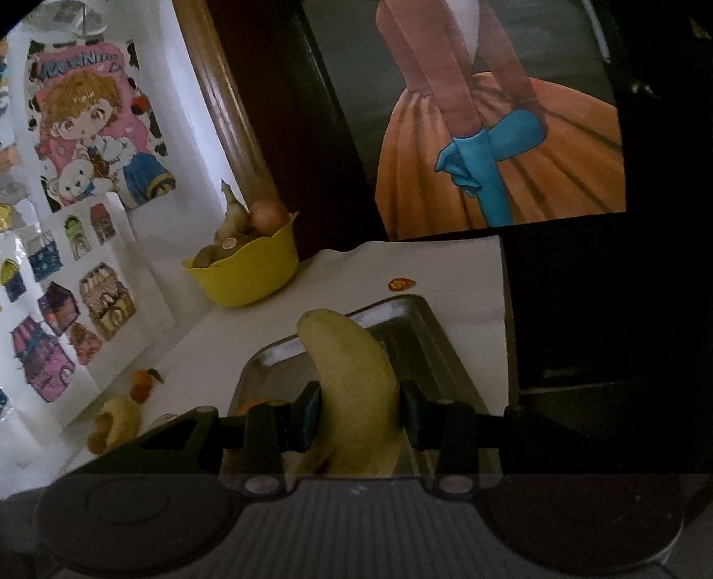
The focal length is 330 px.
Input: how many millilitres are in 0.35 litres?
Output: 0.35 litres is 350 millilitres.
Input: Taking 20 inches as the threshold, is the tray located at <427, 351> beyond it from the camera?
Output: No
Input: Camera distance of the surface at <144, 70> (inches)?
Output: Roughly 16.1 inches
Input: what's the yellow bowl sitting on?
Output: the white-covered table
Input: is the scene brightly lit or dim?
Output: dim, with very dark areas on the right
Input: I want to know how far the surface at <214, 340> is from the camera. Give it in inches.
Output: Roughly 18.0 inches
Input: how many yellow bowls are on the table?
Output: There is one yellow bowl.
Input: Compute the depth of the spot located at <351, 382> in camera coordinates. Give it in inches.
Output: Roughly 4.9 inches
